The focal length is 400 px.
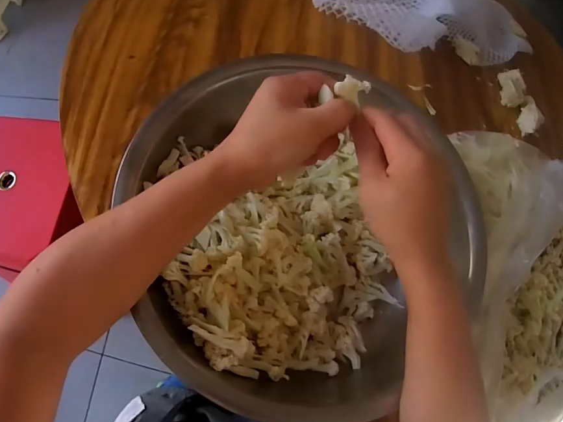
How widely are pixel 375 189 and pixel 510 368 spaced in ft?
1.035

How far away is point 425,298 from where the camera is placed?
0.264 meters

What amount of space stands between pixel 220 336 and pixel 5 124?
0.680 m

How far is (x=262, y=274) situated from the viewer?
0.368m

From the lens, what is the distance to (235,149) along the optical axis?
273 mm

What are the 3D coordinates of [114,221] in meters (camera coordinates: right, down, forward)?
(-0.109, 0.005, 0.246)

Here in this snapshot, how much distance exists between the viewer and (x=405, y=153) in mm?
256

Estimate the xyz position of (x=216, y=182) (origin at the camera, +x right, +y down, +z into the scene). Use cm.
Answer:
(-4.4, -2.0, 26.8)

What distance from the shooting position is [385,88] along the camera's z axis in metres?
0.424

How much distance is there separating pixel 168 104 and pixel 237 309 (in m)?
0.199

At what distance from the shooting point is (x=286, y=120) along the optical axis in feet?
0.880

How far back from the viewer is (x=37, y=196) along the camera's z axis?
624 millimetres

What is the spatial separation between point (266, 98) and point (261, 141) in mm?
34

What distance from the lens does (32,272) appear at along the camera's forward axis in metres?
0.225

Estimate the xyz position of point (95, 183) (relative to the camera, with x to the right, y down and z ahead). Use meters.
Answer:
(-0.212, -0.037, 0.426)

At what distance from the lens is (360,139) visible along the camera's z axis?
294 mm
